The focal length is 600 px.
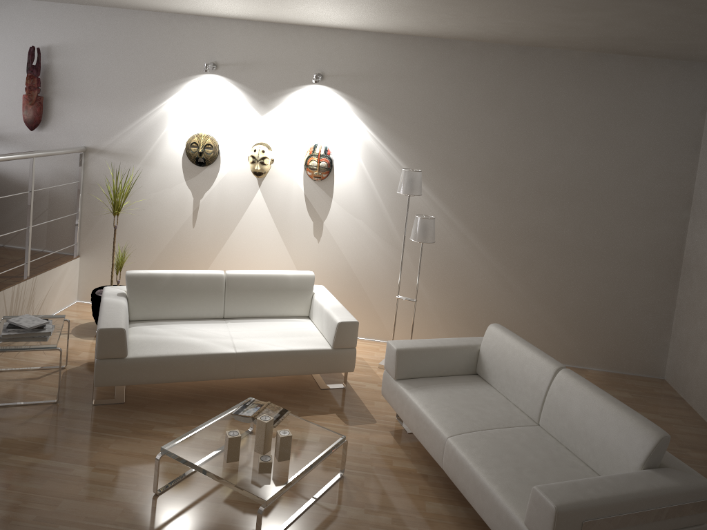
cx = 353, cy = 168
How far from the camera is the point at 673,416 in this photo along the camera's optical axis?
15.3ft

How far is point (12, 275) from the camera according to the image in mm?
5018

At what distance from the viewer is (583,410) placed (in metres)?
3.23

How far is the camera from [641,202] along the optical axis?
528cm

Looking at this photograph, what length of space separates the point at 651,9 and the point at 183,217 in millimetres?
4197

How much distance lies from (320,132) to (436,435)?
2.86m

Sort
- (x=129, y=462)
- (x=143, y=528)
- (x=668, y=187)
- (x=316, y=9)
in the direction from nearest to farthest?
1. (x=143, y=528)
2. (x=129, y=462)
3. (x=316, y=9)
4. (x=668, y=187)

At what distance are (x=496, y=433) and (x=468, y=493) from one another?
0.41 meters

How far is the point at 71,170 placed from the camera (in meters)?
5.71

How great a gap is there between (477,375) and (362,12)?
2671 millimetres

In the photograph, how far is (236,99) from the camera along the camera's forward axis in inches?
217

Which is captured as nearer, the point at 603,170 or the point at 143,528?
the point at 143,528

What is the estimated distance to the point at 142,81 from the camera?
5574 millimetres

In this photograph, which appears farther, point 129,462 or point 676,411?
point 676,411

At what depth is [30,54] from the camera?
552 centimetres

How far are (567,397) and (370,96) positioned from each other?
299 centimetres

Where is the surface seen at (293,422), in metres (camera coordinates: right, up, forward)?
(-0.35, -1.49, 3.53)

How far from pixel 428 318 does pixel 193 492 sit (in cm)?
281

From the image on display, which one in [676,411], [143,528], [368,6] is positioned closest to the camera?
[143,528]

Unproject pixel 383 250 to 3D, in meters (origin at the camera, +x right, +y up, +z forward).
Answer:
(0.27, -0.75, 5.52)

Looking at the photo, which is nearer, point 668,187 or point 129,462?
point 129,462

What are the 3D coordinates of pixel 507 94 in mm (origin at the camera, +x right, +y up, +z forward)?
(1353, 650, 5300)

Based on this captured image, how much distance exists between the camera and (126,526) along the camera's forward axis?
291cm
